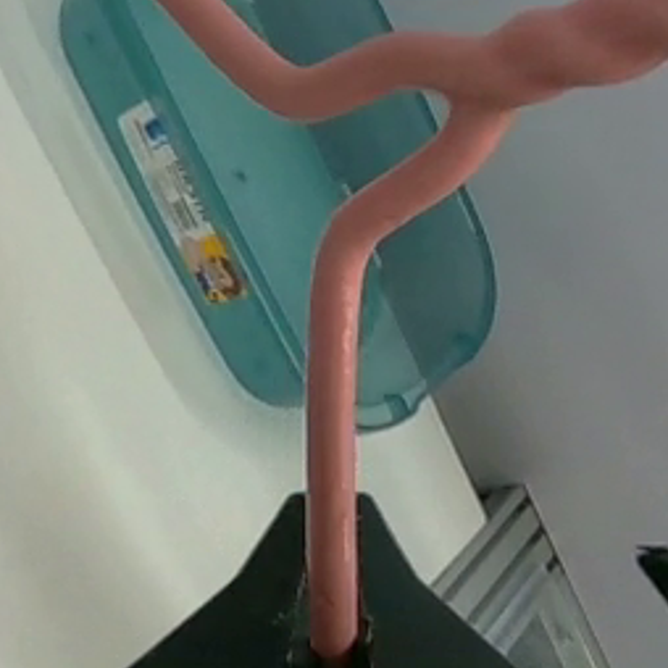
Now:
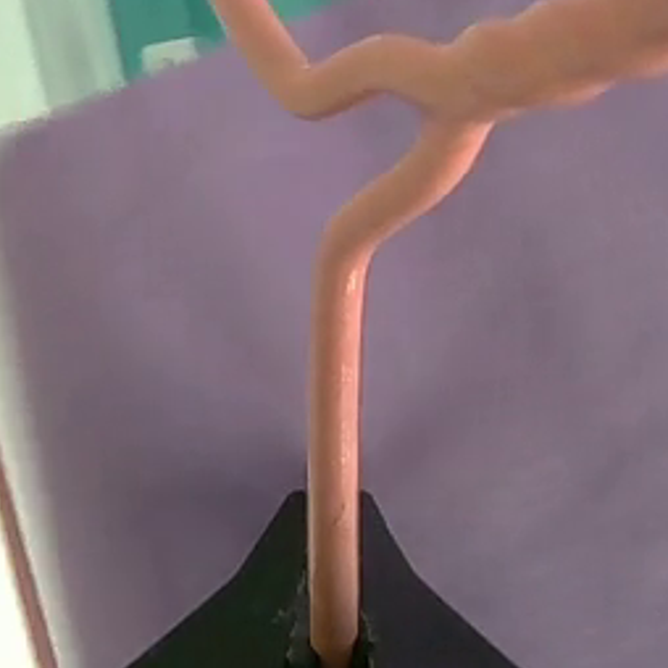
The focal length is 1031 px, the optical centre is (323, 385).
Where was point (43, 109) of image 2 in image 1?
[56, 182]
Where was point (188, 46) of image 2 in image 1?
[147, 108]
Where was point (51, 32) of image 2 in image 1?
[49, 126]
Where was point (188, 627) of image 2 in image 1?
on the gripper
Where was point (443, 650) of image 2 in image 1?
on the gripper
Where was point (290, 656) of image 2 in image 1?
on the gripper
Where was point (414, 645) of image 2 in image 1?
on the gripper
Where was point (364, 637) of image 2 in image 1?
on the gripper
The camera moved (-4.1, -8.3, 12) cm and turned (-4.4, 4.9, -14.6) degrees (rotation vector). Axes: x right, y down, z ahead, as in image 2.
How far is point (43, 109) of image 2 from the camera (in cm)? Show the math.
In image 1: (56, 182)
Lens distortion: small
With the camera's turn undone = (56, 182) rotated by (4.4, -4.9, 14.6) degrees = (27, 17)
Disparity in y = 17 - 109 = -92 px
Pixels from centre = 17 - 385 = -368 px
Depth = (focal length · move down - pixels from centre · move ahead) / disparity = (1031 · (-8.3) - (-368) · 12) / (-92) = (-8557.3 - (-4416)) / (-92) = -4141.3 / (-92) = 45.0 cm
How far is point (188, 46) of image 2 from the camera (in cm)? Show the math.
In image 1: (147, 108)
Lens distortion: small
With the camera's turn undone = (147, 108) rotated by (4.4, -4.9, 14.6) degrees = (140, -32)
Disparity in y = -32 - 46 = -78 px
Pixels from centre = -32 - 385 = -417 px
Depth = (focal length · move down - pixels from centre · move ahead) / disparity = (1031 · (-8.3) - (-417) · 12) / (-78) = (-8557.3 - (-5004)) / (-78) = -3553.3 / (-78) = 45.6 cm
